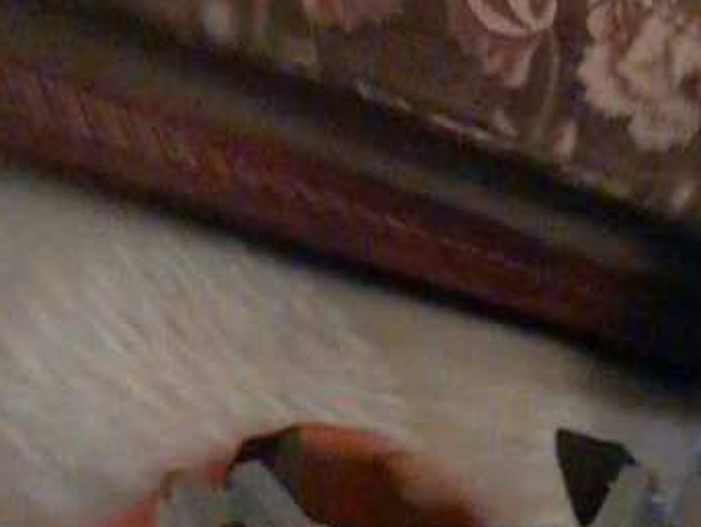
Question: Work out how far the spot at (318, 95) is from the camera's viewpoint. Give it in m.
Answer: around 0.798 m

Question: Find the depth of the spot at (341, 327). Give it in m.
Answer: around 0.925 m

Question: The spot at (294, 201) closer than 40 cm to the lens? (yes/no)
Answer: no

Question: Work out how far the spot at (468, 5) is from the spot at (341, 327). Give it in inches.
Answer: around 15.0 in

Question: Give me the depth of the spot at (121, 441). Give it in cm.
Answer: around 67.0 cm

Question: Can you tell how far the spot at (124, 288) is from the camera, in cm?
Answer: around 80.5 cm

